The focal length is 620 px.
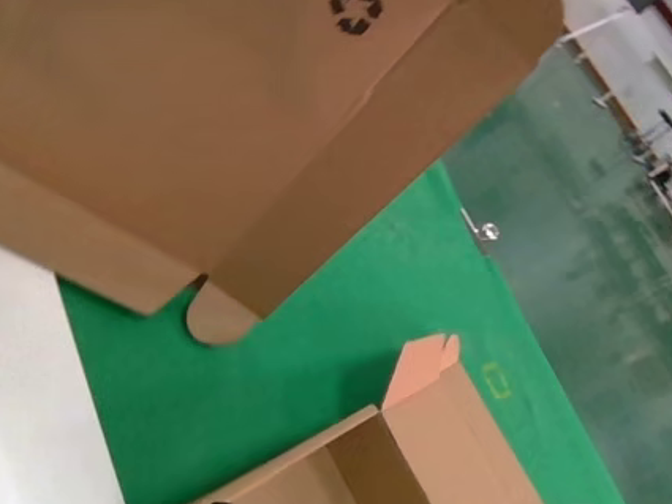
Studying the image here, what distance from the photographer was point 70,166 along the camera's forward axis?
1.060 ft

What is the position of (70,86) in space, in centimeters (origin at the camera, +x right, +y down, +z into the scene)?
(-12.2, -7.6, 29.3)

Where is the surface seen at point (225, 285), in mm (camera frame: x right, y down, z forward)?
(-67, 20, 381)

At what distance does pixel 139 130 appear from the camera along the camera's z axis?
30.8 cm

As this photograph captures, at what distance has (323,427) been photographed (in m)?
0.407

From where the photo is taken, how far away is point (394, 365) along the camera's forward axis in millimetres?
499

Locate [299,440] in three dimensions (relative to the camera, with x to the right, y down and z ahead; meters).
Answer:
(-0.023, 0.118, 0.386)

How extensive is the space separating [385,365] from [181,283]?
0.194 m

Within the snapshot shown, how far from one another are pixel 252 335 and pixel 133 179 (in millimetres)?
130

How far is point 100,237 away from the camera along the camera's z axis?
0.343 meters

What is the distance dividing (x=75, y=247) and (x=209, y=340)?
9.1cm

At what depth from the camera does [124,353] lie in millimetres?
331

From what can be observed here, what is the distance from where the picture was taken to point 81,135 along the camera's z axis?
0.310 meters

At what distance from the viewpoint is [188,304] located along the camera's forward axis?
370mm

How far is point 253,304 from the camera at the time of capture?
0.391m
